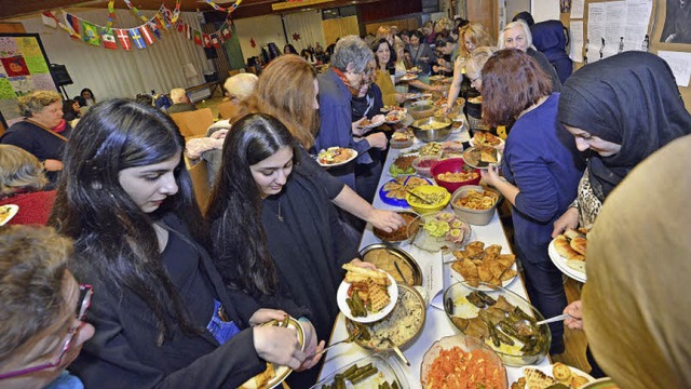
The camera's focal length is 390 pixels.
The range from the camera to the bowl of rice at (x=393, y=323) is 4.3 ft.
The range from the camera to the platter of pastries at (x=484, y=266) is 4.9 ft.
The range from the camera to the surface at (x=660, y=326) is 1.5 ft.
The range from the camera to the glass bowl at (x=478, y=325) is 4.1 ft.
